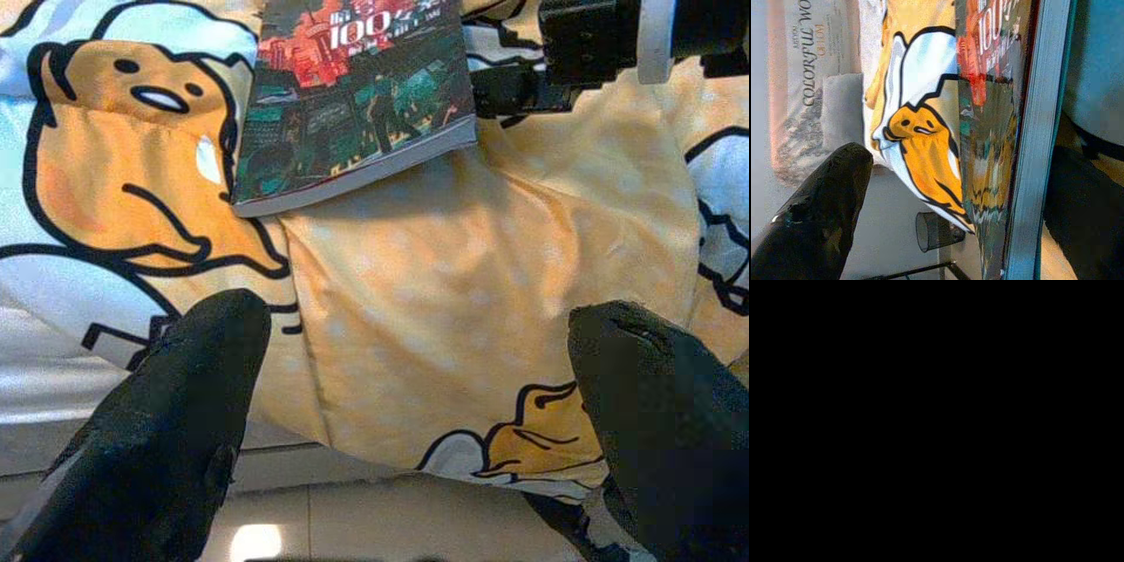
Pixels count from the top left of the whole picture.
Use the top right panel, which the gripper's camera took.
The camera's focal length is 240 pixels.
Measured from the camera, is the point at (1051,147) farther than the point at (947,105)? No
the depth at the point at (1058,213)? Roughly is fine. 81 mm
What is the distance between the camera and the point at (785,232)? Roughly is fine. 57 mm
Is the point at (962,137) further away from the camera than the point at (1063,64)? Yes
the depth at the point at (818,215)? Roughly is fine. 62 mm
